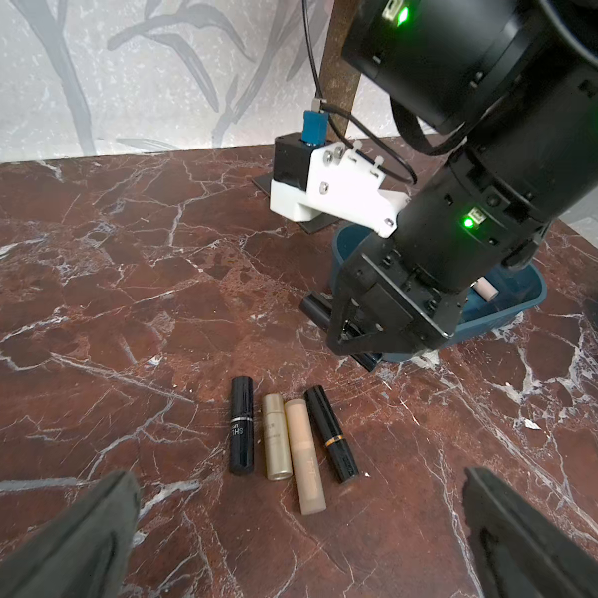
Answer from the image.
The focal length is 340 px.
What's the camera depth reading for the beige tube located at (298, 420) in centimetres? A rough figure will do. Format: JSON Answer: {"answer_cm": 29}
